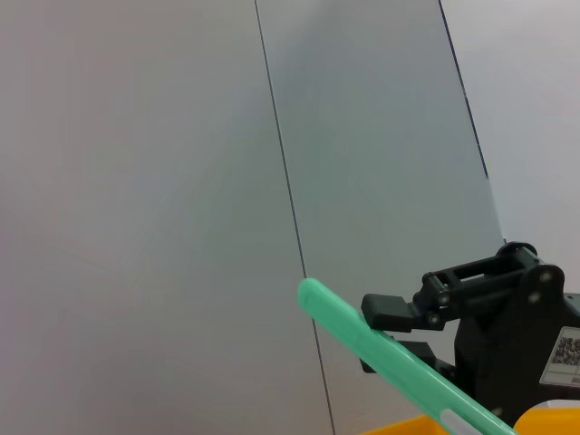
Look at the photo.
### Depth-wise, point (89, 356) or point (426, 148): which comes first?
Point (89, 356).

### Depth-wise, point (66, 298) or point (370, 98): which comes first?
Point (66, 298).

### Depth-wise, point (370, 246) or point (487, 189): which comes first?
Point (370, 246).

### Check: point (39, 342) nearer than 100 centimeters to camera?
Yes.

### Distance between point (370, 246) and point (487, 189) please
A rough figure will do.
29 centimeters.

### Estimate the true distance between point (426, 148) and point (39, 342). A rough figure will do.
62 centimeters.

